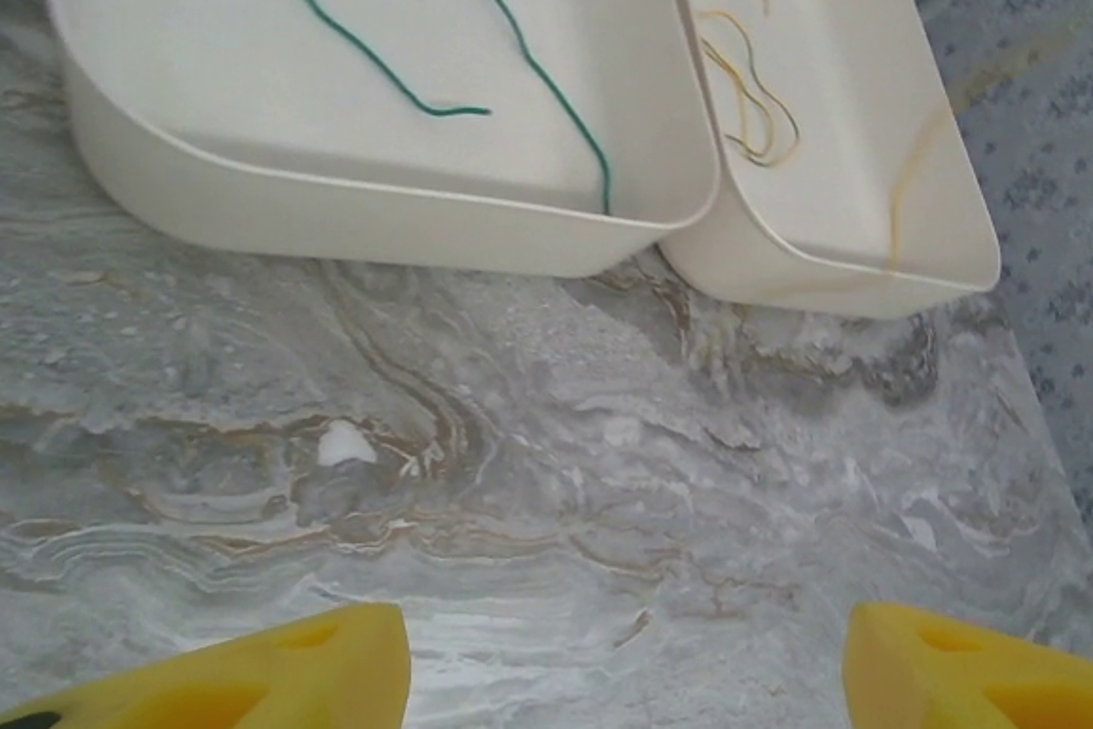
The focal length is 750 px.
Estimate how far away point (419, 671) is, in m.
0.272
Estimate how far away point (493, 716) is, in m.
0.282
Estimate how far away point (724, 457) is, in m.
0.397
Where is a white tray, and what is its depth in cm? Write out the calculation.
Position in the image: (230, 120)
Opposite edges: (69, 93), (701, 93)
Size in pixels = 701 − 69 = 632 px
Real size ≈ 25.3 cm
Distance = focal length × real size / size in pixels = 750 × 25.3 / 632 = 30.0 cm
